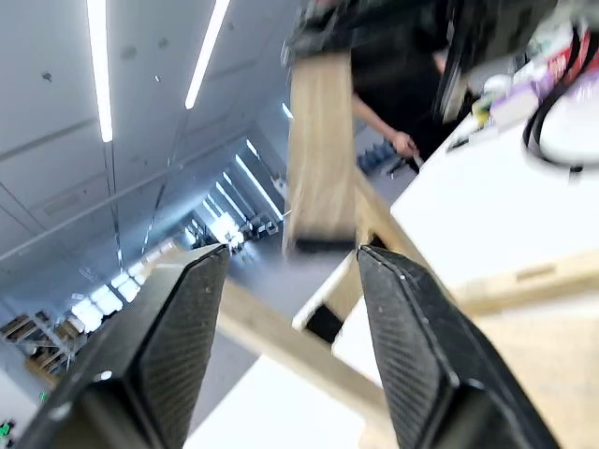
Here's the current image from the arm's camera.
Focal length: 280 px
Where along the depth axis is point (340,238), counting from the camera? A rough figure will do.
Approx. 0.10 m

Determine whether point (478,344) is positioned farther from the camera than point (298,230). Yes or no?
No

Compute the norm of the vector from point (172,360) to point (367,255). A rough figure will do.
Approx. 0.06 m

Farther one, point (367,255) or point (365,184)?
Point (365,184)

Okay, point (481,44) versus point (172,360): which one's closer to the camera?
Point (172,360)

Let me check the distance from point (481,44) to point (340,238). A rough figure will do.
Approx. 0.11 m

